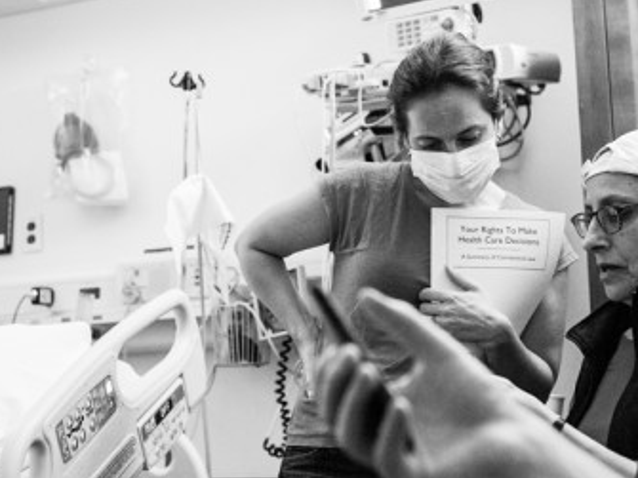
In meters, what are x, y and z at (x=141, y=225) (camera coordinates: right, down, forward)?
(-0.63, -0.05, 3.50)

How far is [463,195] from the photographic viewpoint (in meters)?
1.93

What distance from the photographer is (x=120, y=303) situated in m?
3.37

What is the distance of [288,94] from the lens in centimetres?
337

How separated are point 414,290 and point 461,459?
1146 millimetres

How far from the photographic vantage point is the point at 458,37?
75.6 inches

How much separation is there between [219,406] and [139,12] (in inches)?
58.9

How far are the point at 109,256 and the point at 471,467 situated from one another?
2914 mm

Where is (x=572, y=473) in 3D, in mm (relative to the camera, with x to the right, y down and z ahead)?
(188, 174, 731)

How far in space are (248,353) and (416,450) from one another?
2.35m

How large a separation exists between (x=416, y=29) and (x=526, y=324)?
3.37 feet

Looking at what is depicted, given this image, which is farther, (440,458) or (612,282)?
(612,282)

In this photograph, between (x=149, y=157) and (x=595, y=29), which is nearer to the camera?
(x=595, y=29)

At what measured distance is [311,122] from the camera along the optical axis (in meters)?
3.30

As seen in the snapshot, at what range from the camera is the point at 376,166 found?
2.01m

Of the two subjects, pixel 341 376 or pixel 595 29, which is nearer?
pixel 341 376

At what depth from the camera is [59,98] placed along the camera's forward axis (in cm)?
363

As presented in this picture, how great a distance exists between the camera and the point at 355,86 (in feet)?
9.08

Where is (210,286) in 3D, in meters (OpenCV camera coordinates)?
(-0.34, 0.15, 3.06)

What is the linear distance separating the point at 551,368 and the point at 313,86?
130cm

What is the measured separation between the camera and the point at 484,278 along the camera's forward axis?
186 centimetres

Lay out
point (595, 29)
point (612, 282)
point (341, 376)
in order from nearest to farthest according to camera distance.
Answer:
point (341, 376)
point (612, 282)
point (595, 29)

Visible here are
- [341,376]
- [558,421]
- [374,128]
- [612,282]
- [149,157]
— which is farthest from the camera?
[149,157]
